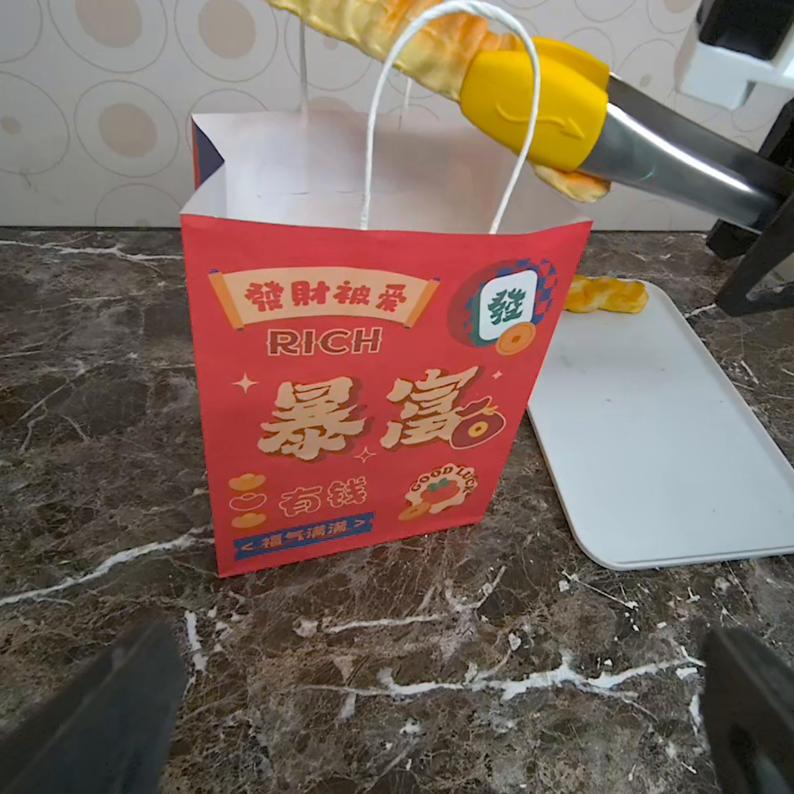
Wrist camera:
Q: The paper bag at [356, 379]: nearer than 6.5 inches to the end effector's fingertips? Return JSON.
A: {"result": false}
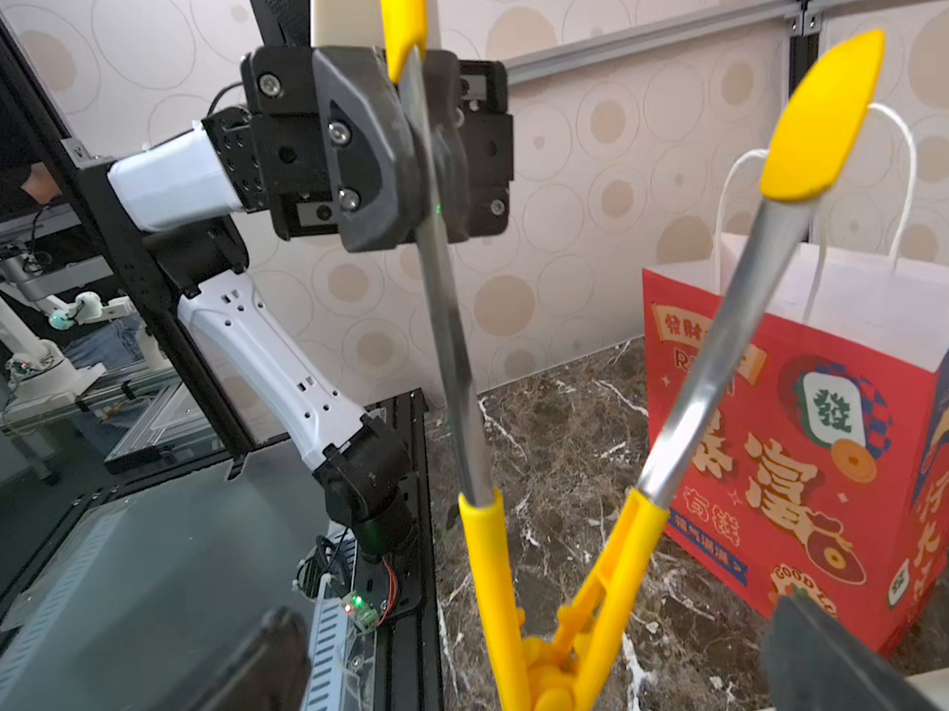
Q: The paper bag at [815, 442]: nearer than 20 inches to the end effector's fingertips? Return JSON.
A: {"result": true}
